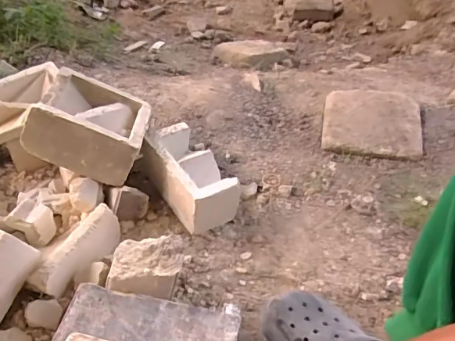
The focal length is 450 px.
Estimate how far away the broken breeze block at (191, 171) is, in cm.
89.1
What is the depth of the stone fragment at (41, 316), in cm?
70.6
